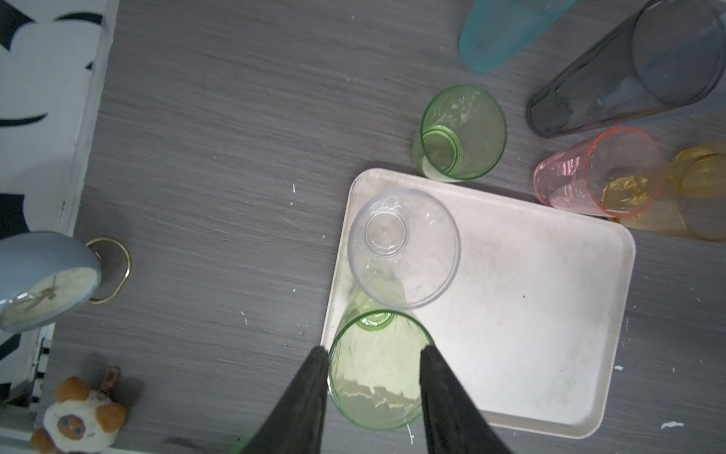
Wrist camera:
Lining my fingers up with the dimpled teal tumbler near (505, 24) takes a sideways move of 5.0 inches right.
The planar move that aligns the end effector with the plush toy near (84, 420) is 12.1 inches left and 8.6 inches down.
For the fingertips to be even with the dimpled teal tumbler near (505, 24), the arm must advance 8.9 inches.
In the camera picture, the vertical way to aim at the dimpled teal tumbler near (505, 24) is up.
